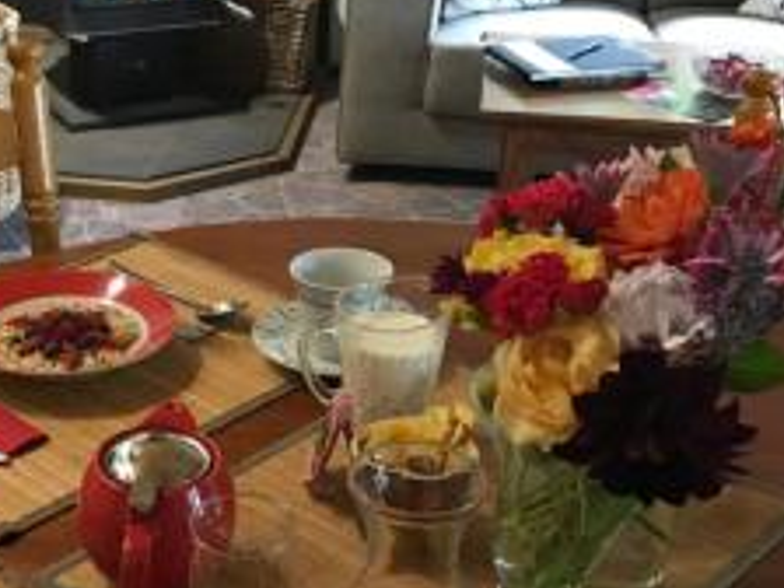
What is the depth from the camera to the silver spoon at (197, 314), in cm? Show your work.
Edge pixels: (118, 274), (249, 315)
Actual size across the view ≈ 13.2 cm
Size in the image = sqrt((249 - 118)^2 + (315 - 274)^2) = 137 px
Focal length ≈ 1400 px
Depth = focal length * actual size / size in the image = 1400 * 13.2 / 137 = 134.9 cm
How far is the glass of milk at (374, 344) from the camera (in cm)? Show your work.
Edge pixels: (298, 352), (446, 352)
Actual size across the view ≈ 11.8 cm
Size in the image = 446 - 298 = 148 px
Depth = focal length * actual size / size in the image = 1400 * 11.8 / 148 = 111.6 cm
